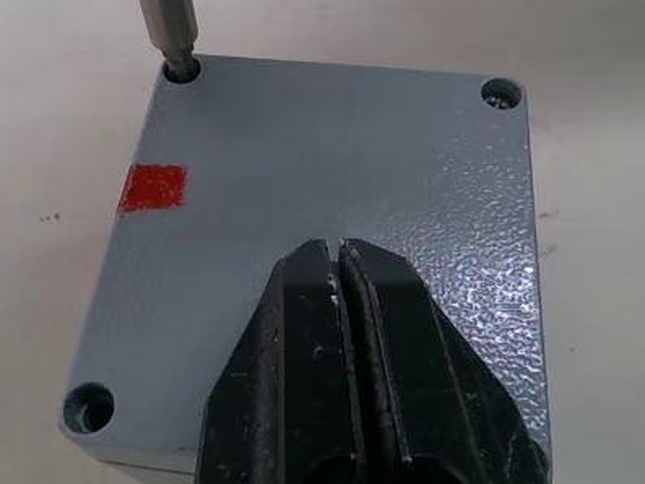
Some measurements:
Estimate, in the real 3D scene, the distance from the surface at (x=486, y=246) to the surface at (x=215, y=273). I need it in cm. 4.4 centimetres
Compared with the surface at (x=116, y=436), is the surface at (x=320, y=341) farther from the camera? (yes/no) no
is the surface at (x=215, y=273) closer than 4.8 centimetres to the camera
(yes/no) no
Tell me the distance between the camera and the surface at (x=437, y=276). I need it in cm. 10.3 centimetres
